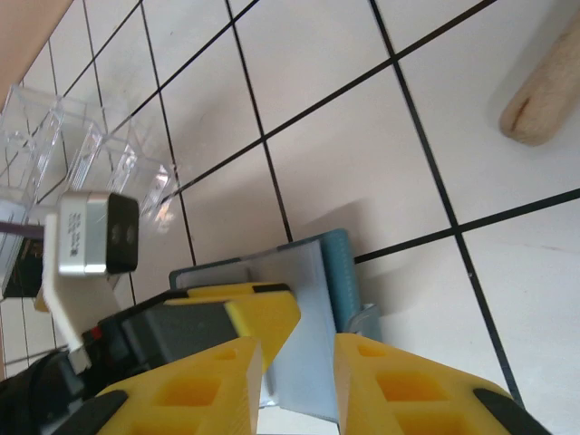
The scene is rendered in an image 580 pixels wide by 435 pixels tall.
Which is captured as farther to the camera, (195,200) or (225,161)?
(195,200)

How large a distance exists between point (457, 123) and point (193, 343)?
0.163m

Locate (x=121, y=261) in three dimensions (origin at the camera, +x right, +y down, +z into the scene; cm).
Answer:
(-8.3, 2.0, 17.6)

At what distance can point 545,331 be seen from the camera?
0.157 meters

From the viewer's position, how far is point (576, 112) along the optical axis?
0.494 ft

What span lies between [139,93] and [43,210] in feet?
0.473

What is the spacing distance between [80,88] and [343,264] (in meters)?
0.406

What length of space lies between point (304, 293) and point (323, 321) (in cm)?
2.0

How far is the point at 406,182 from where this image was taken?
19.3 centimetres

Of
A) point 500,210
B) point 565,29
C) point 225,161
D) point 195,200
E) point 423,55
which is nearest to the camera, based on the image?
point 565,29

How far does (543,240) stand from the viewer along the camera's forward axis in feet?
0.516

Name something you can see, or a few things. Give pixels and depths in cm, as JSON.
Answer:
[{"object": "holder", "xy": [340, 263], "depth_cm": 18.8}]

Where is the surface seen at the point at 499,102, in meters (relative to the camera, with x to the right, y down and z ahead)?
(0.099, -0.056, 0.168)

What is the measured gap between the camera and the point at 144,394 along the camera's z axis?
63 millimetres

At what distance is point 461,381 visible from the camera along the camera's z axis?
65 millimetres

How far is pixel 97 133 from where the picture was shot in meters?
0.394

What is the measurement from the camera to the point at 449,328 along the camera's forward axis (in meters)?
0.180

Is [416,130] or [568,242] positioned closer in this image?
[568,242]
